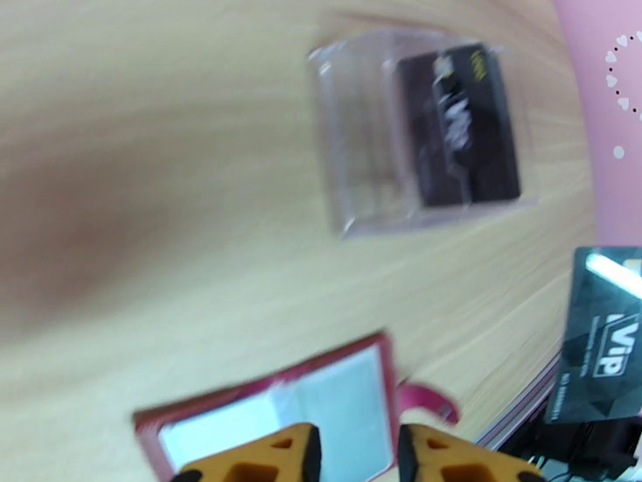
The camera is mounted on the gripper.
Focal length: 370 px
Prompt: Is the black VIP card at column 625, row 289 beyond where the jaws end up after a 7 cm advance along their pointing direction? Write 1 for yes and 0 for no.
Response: 0

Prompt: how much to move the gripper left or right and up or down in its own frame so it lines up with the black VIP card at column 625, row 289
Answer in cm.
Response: You'd move 10.1 cm to the right and 2.4 cm up.

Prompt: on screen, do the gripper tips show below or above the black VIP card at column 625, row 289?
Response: The gripper tips appear below the black VIP card at column 625, row 289 in the photo.

